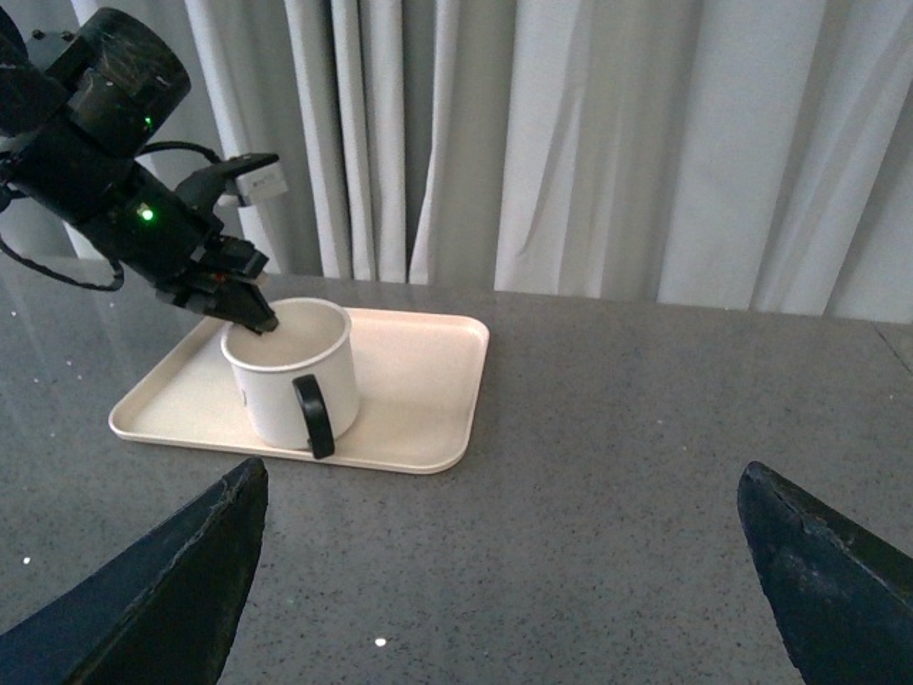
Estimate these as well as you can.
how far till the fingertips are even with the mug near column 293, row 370 Estimated 264 mm.
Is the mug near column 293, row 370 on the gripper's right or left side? Left, that's it.
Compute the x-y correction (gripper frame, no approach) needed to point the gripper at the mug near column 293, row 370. The gripper should go 125 mm to the left and 144 mm down.
